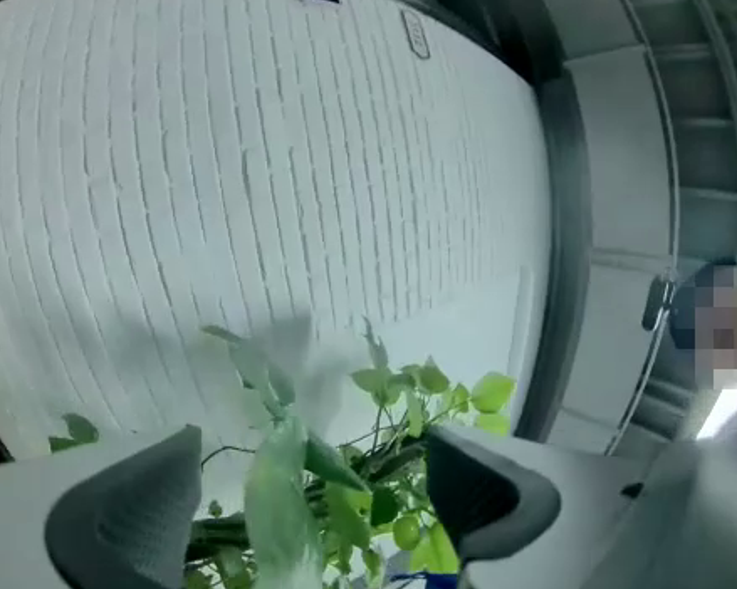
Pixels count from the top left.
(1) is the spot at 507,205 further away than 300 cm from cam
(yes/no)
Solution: no
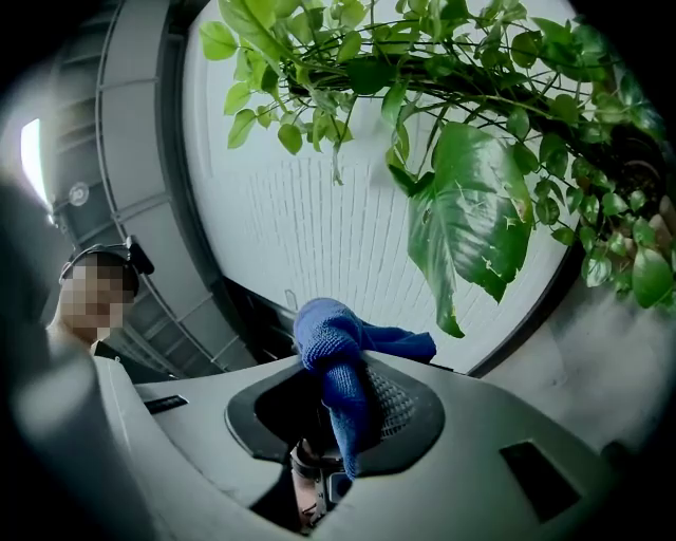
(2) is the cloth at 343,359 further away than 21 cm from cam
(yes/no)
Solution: no
